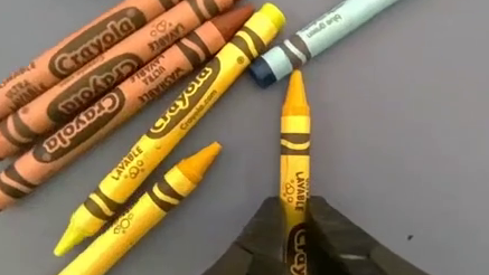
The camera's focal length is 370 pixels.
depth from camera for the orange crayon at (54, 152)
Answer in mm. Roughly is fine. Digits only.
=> 98
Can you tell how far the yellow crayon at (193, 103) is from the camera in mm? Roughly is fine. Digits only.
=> 101
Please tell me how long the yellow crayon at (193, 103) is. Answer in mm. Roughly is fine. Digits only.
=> 92
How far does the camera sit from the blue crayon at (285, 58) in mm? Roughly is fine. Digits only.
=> 105
